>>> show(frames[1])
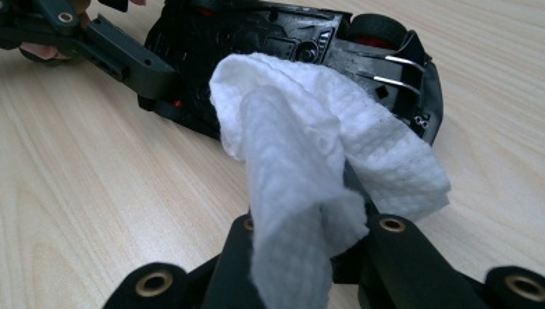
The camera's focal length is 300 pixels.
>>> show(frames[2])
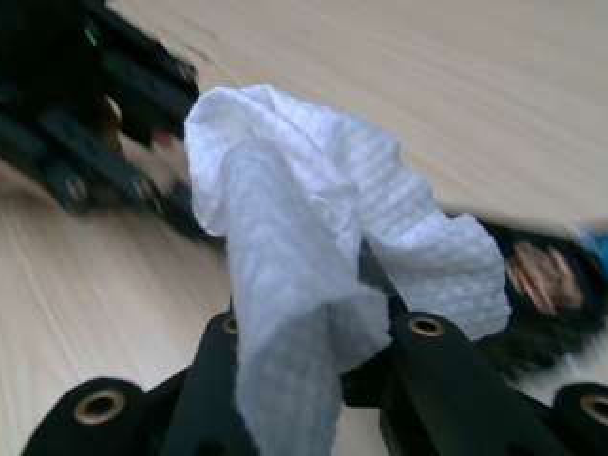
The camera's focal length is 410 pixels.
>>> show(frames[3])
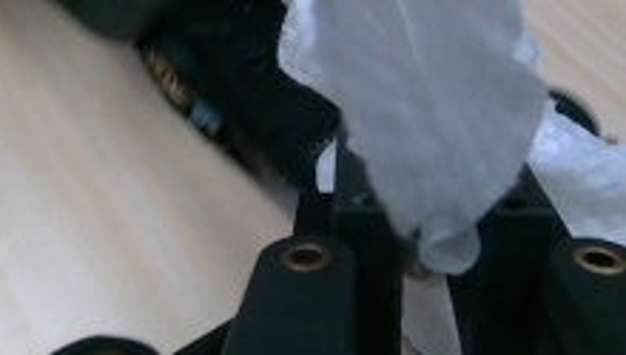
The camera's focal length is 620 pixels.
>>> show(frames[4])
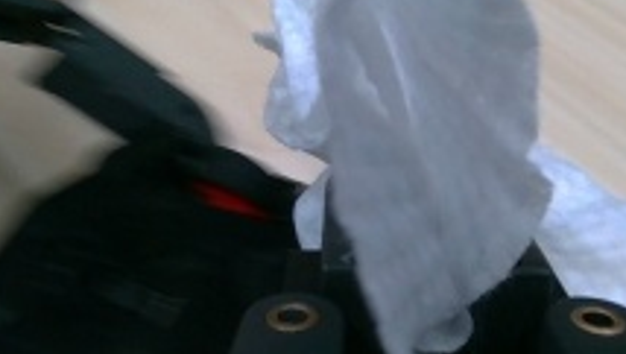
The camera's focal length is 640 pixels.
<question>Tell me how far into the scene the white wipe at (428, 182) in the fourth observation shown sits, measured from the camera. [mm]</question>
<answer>About 79 mm</answer>
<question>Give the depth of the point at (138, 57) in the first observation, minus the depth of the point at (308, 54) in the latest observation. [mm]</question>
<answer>47 mm</answer>
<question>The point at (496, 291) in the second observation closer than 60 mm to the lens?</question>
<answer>Nope</answer>
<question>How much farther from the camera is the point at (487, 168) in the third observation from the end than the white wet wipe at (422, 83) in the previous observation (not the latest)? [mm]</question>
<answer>149 mm</answer>
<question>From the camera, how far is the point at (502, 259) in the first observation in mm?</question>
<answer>About 114 mm</answer>
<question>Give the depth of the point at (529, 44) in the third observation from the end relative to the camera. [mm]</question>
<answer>About 303 mm</answer>
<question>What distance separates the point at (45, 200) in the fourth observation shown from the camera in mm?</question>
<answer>About 122 mm</answer>
